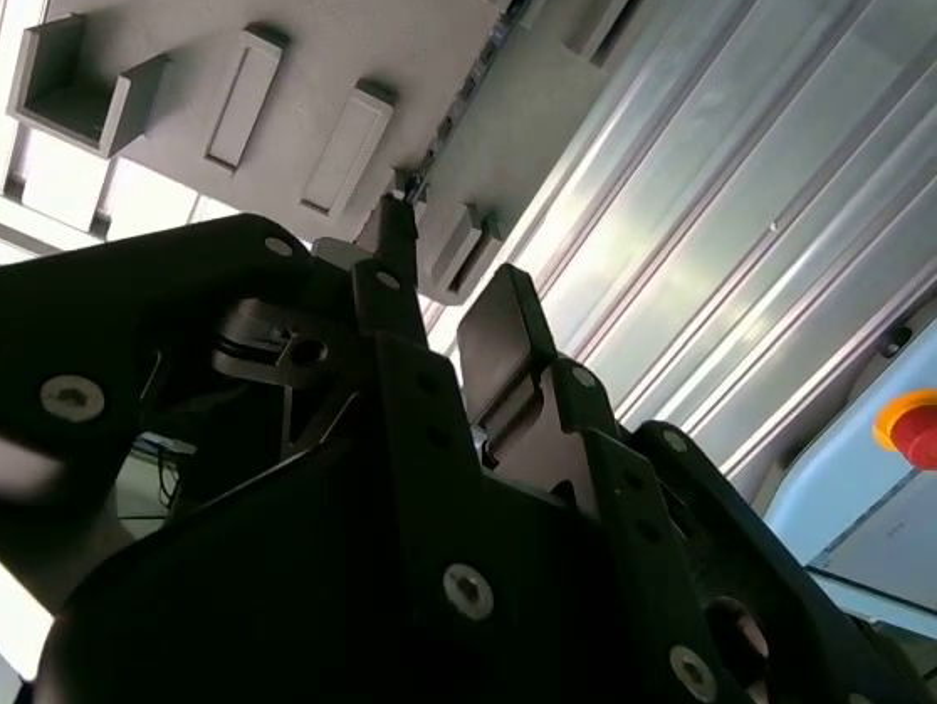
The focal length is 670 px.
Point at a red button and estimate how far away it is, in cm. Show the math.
Location: (916, 427)
Edges: (913, 409), (913, 464)
Apparent size = 464 − 409 = 55 px
True size ≈ 2.5 cm
Depth = focal length × true size / apparent size = 670 × 2.5 / 55 = 30.5 cm
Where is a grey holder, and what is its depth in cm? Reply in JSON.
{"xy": [57, 103], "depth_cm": 25.2}
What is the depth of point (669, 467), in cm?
11.6
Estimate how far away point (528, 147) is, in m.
0.279
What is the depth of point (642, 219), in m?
0.302
